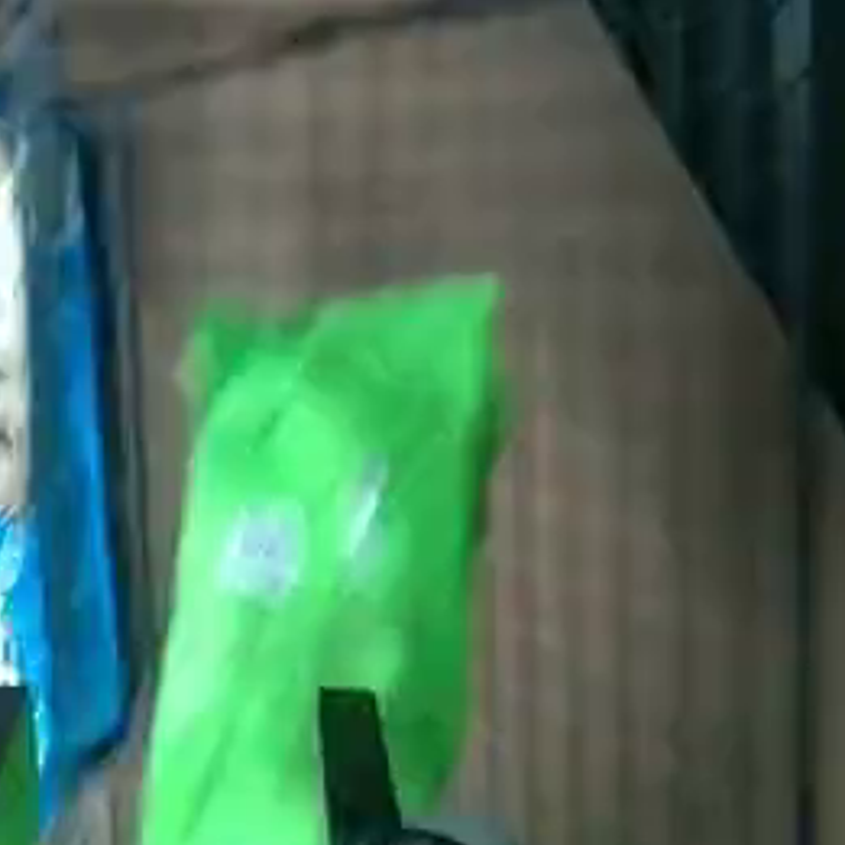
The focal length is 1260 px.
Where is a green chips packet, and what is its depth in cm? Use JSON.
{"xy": [312, 490], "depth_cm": 20.8}
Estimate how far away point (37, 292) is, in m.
0.36
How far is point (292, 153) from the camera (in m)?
0.63
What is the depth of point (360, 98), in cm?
64.7
